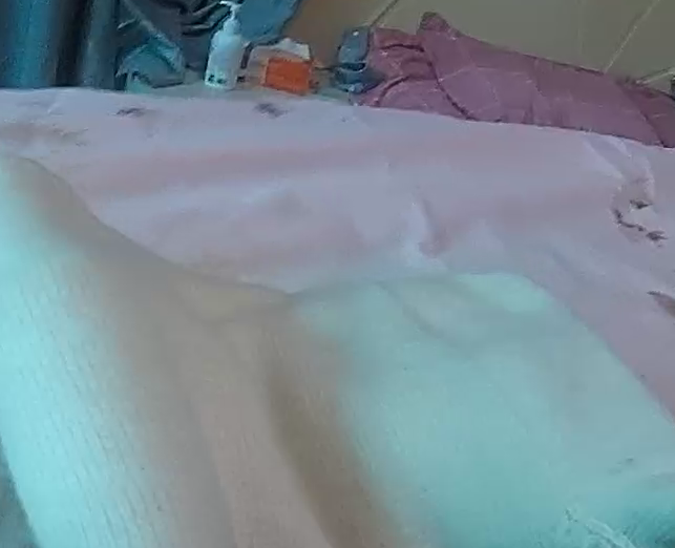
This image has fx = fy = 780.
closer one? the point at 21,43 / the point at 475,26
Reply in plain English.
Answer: The point at 21,43, by the look of it.
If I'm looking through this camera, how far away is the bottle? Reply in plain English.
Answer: Maybe 1.45 m.
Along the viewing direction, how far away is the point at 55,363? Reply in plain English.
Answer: The camera is 0.13 m from the point at 55,363.
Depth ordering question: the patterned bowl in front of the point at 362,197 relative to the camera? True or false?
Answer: I can't tell, because I don't see any patterned bowl.
